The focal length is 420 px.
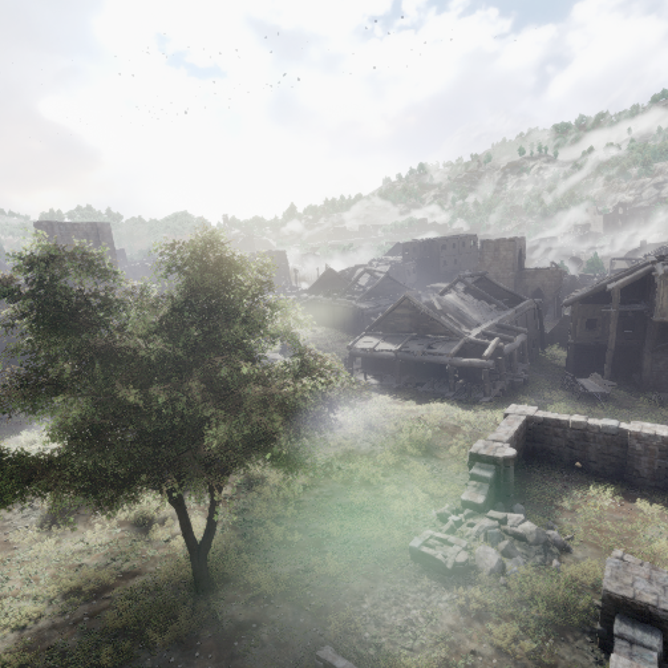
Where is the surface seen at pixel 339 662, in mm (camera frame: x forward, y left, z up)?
(8844, -116, -7158)

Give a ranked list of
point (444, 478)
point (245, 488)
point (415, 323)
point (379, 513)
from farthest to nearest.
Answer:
point (415, 323) → point (444, 478) → point (245, 488) → point (379, 513)

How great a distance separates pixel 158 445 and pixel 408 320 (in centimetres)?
2642

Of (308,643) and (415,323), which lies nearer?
(308,643)

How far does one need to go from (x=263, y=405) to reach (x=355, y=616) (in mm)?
6584

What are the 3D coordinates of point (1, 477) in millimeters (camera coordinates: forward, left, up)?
(8466, 6819, -2961)

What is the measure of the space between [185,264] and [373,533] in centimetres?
1059

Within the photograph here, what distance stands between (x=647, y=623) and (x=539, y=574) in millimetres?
3439

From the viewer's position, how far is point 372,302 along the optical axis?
153 ft

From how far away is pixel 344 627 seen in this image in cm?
1020

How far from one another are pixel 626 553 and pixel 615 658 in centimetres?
681

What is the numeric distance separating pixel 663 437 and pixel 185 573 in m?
18.4

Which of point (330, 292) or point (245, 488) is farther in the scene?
point (330, 292)

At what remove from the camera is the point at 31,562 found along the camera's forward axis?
1277 cm

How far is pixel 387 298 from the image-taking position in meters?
48.3

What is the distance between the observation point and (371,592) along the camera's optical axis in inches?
452

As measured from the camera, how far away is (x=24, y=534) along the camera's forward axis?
1398 cm

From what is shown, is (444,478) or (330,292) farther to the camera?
(330,292)

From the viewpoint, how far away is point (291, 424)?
1004 cm

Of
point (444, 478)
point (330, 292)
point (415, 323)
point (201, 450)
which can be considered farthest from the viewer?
point (330, 292)

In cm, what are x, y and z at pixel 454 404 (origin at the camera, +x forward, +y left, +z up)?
(2644, -754, -446)

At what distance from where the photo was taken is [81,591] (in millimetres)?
11606

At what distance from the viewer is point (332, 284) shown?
6090 cm
